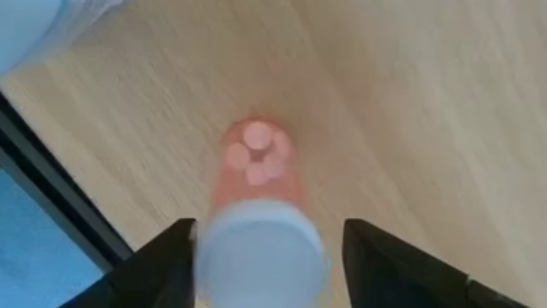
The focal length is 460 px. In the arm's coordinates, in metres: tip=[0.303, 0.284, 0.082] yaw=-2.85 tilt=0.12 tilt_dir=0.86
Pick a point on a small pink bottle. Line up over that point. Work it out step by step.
Small pink bottle: at (259, 223)
Spot straight below the gripper: (281, 236)
Gap right in the image ≈ -0.004 m
Gap up in the image ≈ 0.016 m
Image right, in the arm's axes = (cos(yaw), sin(yaw)) = (cos(-2.85), sin(-2.85)) = (-0.958, -0.287)
Image up, in the arm's axes = (-sin(yaw), cos(yaw)) = (0.287, -0.958)
Move = gap right * image right + gap up * image up = -0.004 * (-0.958, -0.287) + 0.016 * (0.287, -0.958) = (0.008, -0.014) m
New position = tip + move = (0.303, 0.284) + (0.008, -0.014) = (0.311, 0.270) m
Distance to move = sqrt(0.008^2 + (-0.014)^2) = 0.016 m
Already lined up (within 0.02 m)? 0.016 < 0.02, so yes
